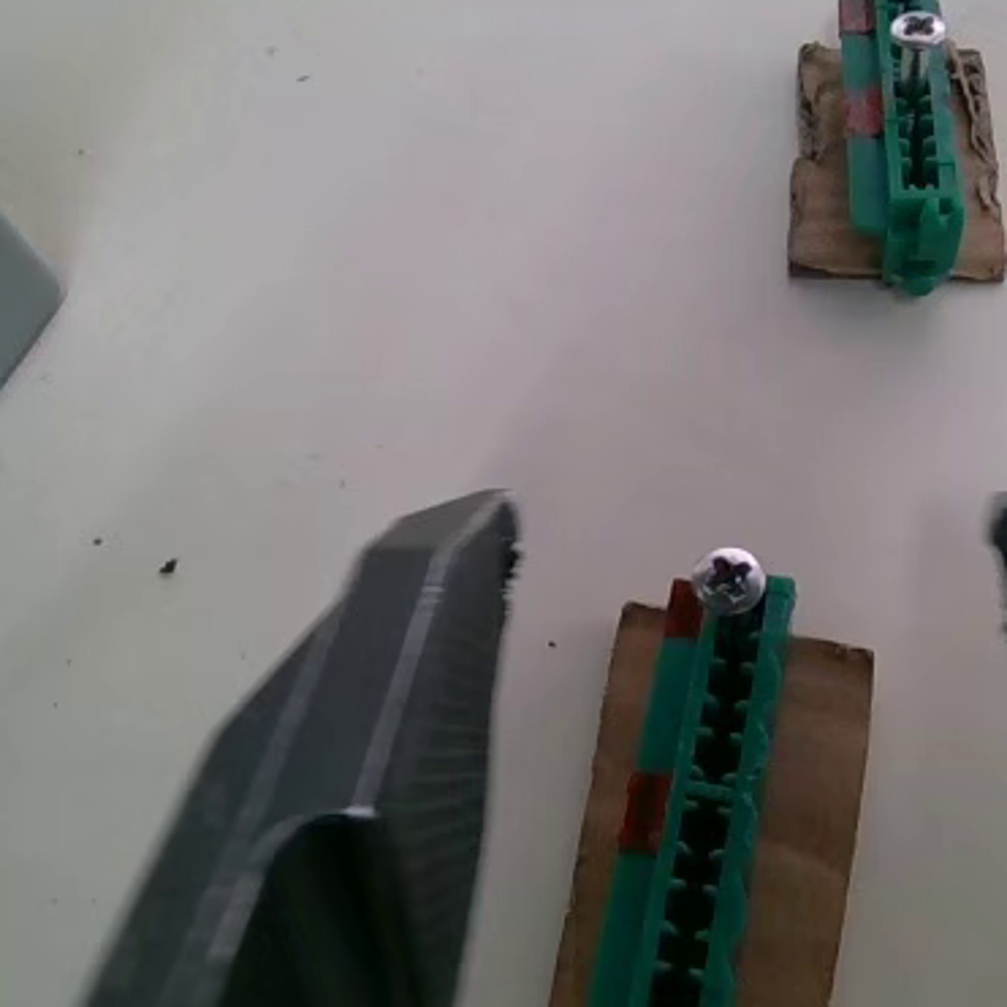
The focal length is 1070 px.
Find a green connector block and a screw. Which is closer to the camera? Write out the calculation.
Green connector block: at (907, 202), depth ≈ 12.7 cm
Screw: at (726, 579), depth ≈ 10.3 cm
Depths: 10.3 < 12.7
Closer to the camera: screw
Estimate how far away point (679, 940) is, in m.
0.09
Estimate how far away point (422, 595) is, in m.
0.07
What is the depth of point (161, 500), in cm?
13.4
